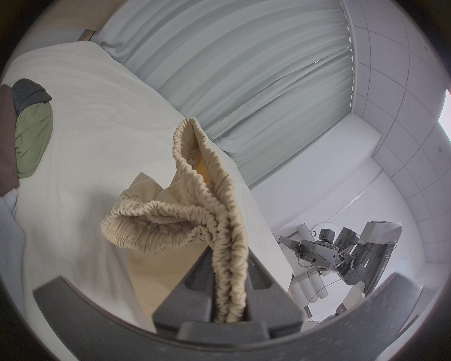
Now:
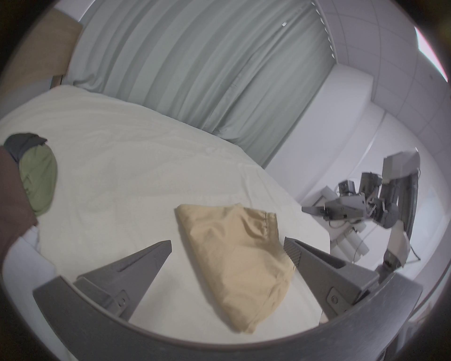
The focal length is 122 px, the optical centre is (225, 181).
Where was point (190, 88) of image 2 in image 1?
[207, 92]
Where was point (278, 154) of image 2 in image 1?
[268, 180]
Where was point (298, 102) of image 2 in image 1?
[302, 138]
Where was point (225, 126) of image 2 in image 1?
[228, 138]
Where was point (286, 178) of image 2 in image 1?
[269, 205]
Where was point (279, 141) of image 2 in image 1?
[273, 168]
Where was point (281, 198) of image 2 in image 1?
[257, 224]
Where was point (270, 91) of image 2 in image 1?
[280, 120]
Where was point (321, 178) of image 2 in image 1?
[301, 215]
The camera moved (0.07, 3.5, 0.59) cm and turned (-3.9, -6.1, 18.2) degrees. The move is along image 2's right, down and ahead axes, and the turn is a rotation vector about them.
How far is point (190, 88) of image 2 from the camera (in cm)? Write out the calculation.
In image 1: (207, 92)
Lens distortion: too large to triangulate
Estimated depth ≈ 87.6 cm
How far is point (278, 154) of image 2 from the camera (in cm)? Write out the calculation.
In image 1: (268, 180)
Lens distortion: small
With the camera's turn undone = (268, 180) rotated by (3.9, 6.1, -18.2) degrees = (279, 155)
Shift in x = 279 − 278 = 1 px, too small to triangulate
Estimated depth ≈ 204.4 cm
